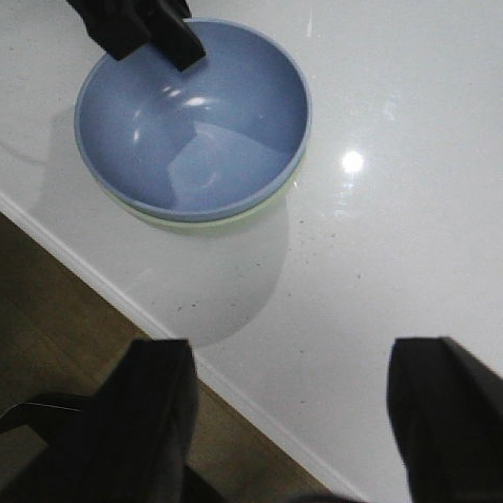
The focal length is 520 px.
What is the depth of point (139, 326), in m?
0.319
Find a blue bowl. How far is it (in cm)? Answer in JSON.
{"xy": [194, 114], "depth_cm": 35.9}
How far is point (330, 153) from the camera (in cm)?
37.3
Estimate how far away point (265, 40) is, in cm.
31.9
